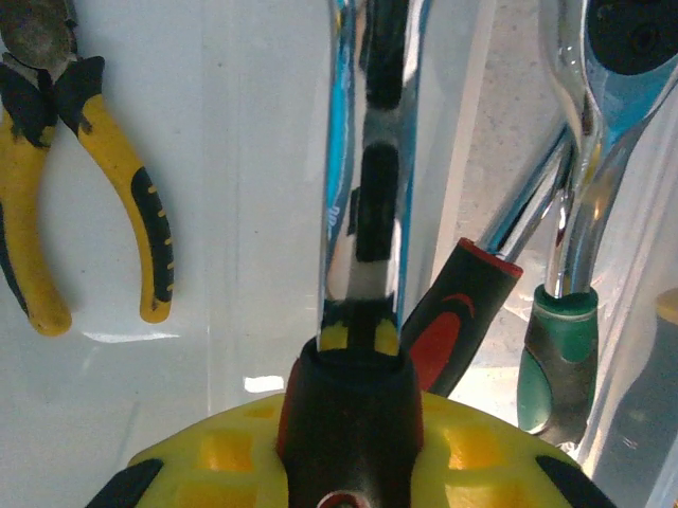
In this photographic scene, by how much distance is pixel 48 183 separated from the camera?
5.85 inches

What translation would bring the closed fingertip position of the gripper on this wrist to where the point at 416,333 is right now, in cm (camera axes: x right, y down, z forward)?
(1.8, -1.5, 1.4)

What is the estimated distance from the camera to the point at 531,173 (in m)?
0.099

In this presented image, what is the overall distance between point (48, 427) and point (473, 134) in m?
0.230

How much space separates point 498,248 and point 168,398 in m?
0.163

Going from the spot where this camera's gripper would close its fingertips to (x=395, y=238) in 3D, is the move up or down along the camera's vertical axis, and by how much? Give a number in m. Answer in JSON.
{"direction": "up", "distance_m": 0.038}

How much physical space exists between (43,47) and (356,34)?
12.2 cm

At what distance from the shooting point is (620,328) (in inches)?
9.55

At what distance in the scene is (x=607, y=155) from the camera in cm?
8.8

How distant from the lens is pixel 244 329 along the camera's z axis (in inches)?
7.40

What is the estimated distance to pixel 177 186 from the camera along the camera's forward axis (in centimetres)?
16.0

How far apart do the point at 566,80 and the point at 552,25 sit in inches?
0.40

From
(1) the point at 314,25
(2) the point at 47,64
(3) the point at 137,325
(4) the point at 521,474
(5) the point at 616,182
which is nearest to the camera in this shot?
(4) the point at 521,474

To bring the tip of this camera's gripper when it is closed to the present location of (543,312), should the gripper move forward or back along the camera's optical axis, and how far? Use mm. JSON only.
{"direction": "forward", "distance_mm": 19}

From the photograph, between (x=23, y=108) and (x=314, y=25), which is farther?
(x=314, y=25)

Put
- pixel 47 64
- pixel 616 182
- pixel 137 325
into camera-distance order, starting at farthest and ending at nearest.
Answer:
pixel 137 325 → pixel 47 64 → pixel 616 182

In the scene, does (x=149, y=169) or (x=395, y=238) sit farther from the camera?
(x=149, y=169)

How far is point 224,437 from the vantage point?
0.069m

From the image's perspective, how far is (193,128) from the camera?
15.5 centimetres

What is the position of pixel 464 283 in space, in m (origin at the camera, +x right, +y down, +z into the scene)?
(0.030, 0.006, 0.102)

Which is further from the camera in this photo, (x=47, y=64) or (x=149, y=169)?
(x=149, y=169)

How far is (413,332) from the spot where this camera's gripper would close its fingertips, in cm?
2.8

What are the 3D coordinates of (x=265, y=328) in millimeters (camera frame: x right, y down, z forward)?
(-34, 32, 190)

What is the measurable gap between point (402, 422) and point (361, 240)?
0.097 ft

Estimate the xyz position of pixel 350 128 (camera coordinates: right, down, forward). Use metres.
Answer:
(0.002, -0.021, 0.066)

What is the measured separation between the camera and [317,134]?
167mm

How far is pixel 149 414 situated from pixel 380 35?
19.4cm
